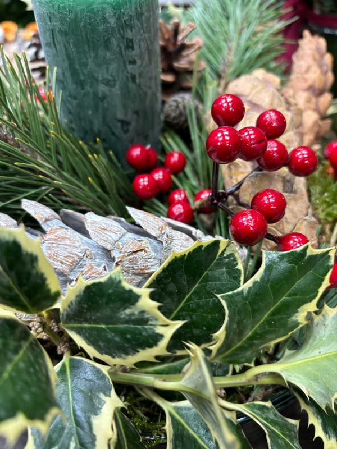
Input: How far would I have to move to get from the green stem seen at (x=180, y=386) to the large tan pine cone seen at (x=280, y=180) in a straight line? No need to be exact.
Output: 5 inches
Input: Range to the variegated holly leaf seen at (x=116, y=320)? No need to be exact.
Output: 8 inches
Input: I'm trying to figure out if the large tan pine cone seen at (x=280, y=180) or the small pine cone seen at (x=180, y=110) is closer to the camera. Which?
Output: the large tan pine cone
Input: How do the green stem seen at (x=180, y=386) and the cluster of red berries seen at (x=265, y=159) compare, which is closer to the camera?
Output: the green stem
Input: How far apart, point to point, are the small pine cone seen at (x=180, y=110) and the cluster of red berries seen at (x=265, y=159)? No need to be exact.
Output: 4 inches
Input: camera to pixel (x=133, y=244) distance pls
No need to be exact.
Output: 9 inches
Input: Give the depth of pixel (x=327, y=358) relative to the camera. No need to be exact.
Output: 9 inches
Input: the depth at pixel (x=137, y=310)? No need to be exact.
Output: 8 inches
